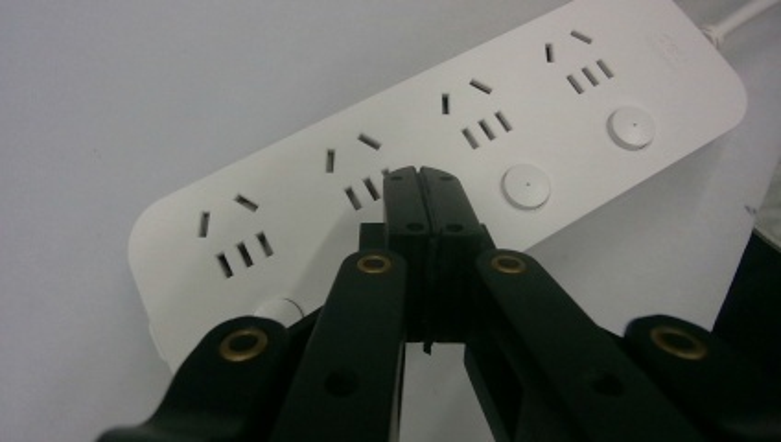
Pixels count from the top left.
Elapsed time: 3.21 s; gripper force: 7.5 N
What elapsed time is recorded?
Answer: The recorded elapsed time is 3.21 s.
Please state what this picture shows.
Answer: The picture shows a black gripper positioned above a white power strip that rests on a pale surface.
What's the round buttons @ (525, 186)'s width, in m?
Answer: 0.015 m
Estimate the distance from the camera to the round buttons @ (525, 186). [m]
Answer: 0.123 m
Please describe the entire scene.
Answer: A white power strip with slotted outlets and round buttons lies diagonally on a pale surface, with its cord leaving at the upper right. A black gripper with brass-coloured rings at its joints extends from the bottom of the view and covers part of the strip. A dark area is visible at the right edge.
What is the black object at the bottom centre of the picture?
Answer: It is a robotic or hand-held gripper with its jaws closed together.
